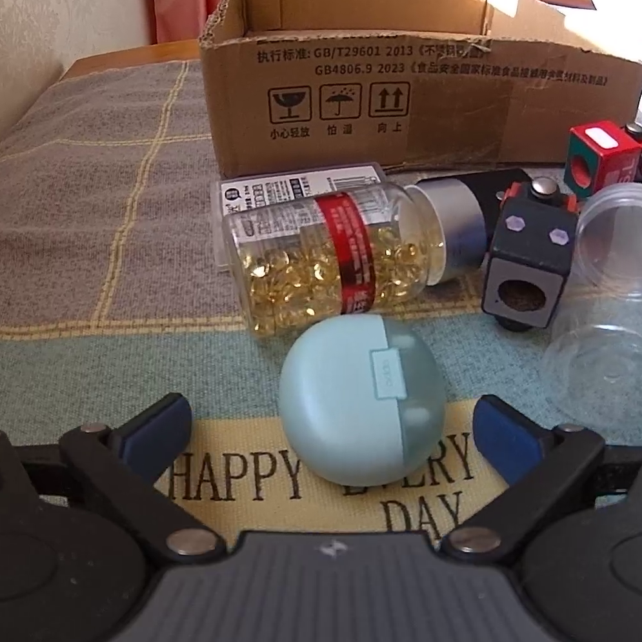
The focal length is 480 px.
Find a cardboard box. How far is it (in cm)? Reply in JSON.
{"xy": [404, 97], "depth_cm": 22.2}
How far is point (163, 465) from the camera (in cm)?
11.8
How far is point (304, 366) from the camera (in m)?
0.143
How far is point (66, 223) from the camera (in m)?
0.224
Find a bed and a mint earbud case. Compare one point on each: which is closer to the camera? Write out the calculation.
Bed: pixel (17, 215), depth: about 22.1 cm
Mint earbud case: pixel (361, 401), depth: about 13.5 cm
Comparison: 13.5 < 22.1
Answer: mint earbud case
